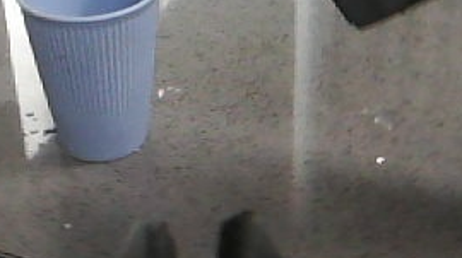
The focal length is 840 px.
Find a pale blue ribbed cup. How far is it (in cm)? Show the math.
Position in the image: (91, 84)
Edge pixels: (40, 74), (154, 40)
Apparent size = √((154 - 40)² + (74 - 40)²) = 119 px
Actual size ≈ 6.9 cm
Depth = focal length × actual size / apparent size = 840 × 6.9 / 119 = 48.7 cm
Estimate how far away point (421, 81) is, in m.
0.585
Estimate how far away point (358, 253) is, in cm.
44.5
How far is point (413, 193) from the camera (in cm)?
48.4
